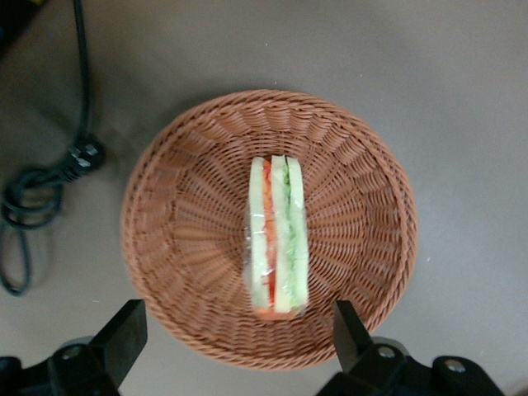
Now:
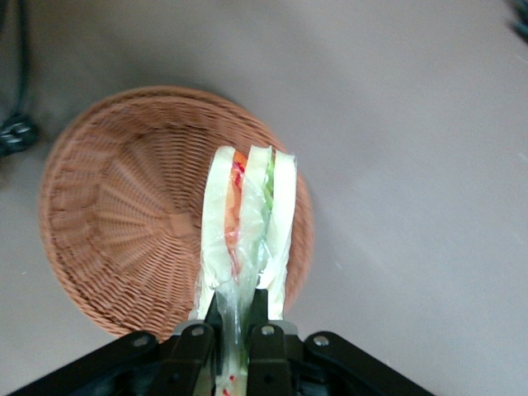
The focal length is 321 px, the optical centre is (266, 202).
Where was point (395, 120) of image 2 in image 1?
[485, 102]
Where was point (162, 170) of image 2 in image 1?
[243, 179]
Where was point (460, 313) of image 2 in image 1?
out of view
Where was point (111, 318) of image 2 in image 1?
[204, 340]
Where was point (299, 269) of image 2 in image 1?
[405, 268]
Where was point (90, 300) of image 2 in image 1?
[180, 324]
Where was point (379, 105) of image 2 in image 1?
[468, 88]
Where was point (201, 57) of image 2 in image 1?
[277, 55]
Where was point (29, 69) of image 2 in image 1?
[89, 86]
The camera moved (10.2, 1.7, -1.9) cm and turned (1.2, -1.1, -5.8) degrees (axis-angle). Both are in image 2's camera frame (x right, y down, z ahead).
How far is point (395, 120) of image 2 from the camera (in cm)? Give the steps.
Same point in image 1: (485, 102)
Lens distortion: small
With the camera's turn undone = (485, 102) rotated by (-1.2, 1.1, 5.8) degrees = (502, 131)
Parallax in x = 502 − 395 = 107 px
Pixels from centre = 502 − 266 = 236 px
Depth = (focal length × move right − pixels from centre × move ahead) / parallax = (321 × 10.2 − 236 × (-1.9)) / 107 = (3274.2 − (-448.4)) / 107 = 3722.6 / 107 = 34.8 cm
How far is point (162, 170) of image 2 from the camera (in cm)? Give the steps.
Same point in image 1: (243, 179)
Lens distortion: small
With the camera's turn undone = (243, 179) rotated by (-1.2, 1.1, 5.8) degrees = (251, 184)
Parallax in x = 251 − 162 = 89 px
Pixels from centre = 251 − 266 = -15 px
Depth = (focal length × move right − pixels from centre × move ahead) / parallax = (321 × 10.2 − (-15) × (-1.9)) / 89 = (3274.2 − 28.5) / 89 = 3245.7 / 89 = 36.5 cm
